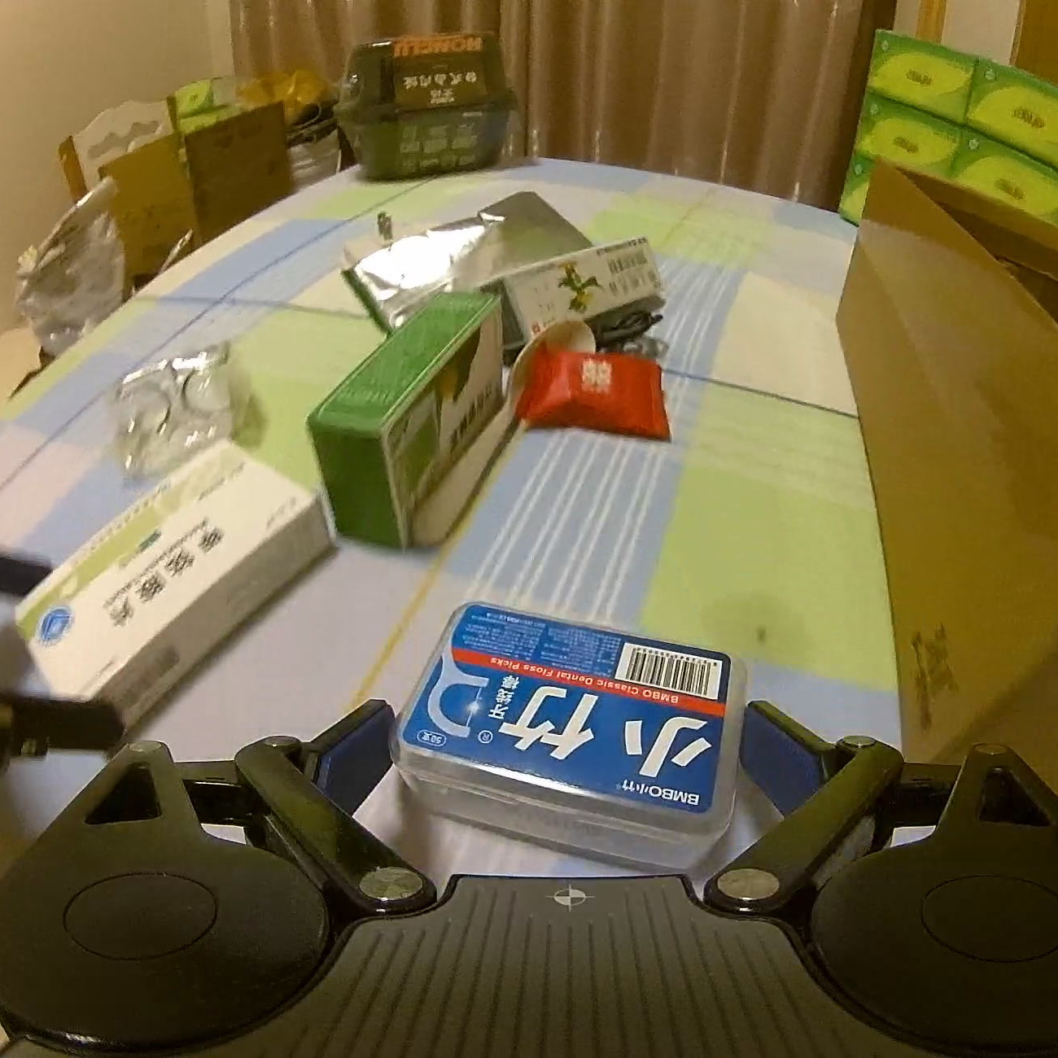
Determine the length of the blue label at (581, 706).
Looks like 6.5 centimeters.

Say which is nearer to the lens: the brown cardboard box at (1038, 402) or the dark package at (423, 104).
The brown cardboard box, I think.

